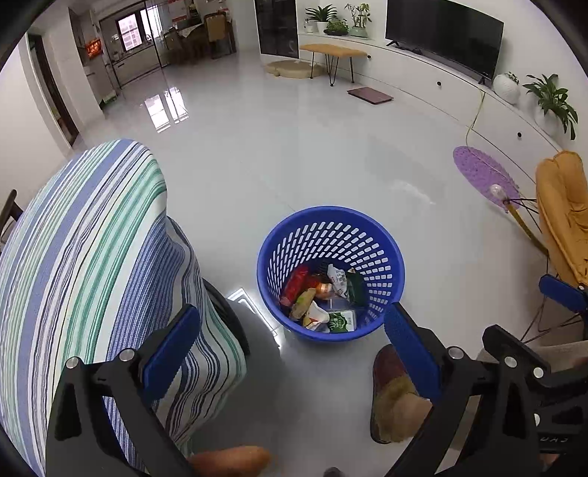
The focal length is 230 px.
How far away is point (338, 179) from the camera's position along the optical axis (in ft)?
2.81

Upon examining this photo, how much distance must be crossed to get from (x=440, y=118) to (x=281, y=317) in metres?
1.64

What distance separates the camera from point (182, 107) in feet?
4.93

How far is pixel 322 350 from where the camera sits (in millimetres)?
527

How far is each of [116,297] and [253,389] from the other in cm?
48.4

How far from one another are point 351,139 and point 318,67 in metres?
1.24

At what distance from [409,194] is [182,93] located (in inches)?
89.69

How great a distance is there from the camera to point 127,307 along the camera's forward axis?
0.409 ft

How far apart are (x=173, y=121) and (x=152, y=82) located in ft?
8.68

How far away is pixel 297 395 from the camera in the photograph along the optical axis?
46.5 centimetres

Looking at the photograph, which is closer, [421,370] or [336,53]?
[421,370]

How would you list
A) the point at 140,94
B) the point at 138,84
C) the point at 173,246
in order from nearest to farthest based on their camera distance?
1. the point at 173,246
2. the point at 140,94
3. the point at 138,84

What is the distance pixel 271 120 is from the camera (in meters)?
1.16

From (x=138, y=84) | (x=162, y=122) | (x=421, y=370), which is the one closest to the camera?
(x=421, y=370)

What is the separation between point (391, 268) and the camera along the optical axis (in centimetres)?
39.4

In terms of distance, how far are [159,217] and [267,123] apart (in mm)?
1149

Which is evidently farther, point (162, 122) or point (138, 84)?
point (138, 84)

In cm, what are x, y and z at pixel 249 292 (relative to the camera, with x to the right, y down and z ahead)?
(-12.6, 15.4, 62.3)

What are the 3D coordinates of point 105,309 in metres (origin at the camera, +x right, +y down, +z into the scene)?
(-0.144, 0.053, 0.123)

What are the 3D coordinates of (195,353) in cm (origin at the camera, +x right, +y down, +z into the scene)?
(-8.0, 9.3, 15.5)

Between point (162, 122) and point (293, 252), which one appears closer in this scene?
point (293, 252)

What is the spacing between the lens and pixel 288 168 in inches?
35.74

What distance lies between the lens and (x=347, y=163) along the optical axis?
91.4 centimetres
